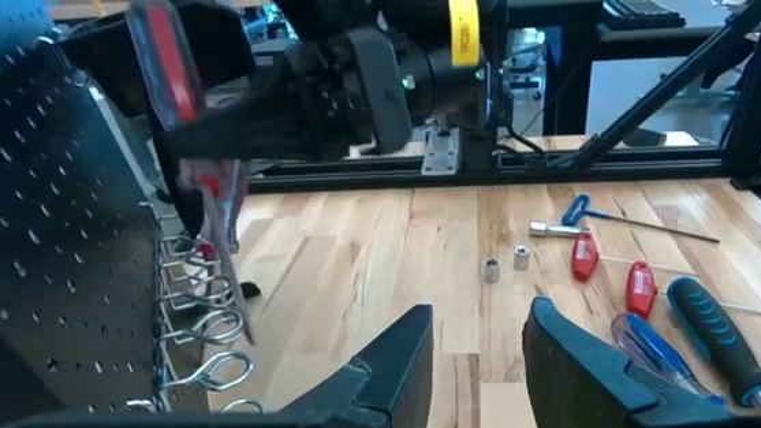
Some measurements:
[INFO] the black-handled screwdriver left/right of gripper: Right.
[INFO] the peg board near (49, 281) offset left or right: 159 mm left.
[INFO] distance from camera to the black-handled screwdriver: 345 mm.
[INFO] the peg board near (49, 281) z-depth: 166 mm.
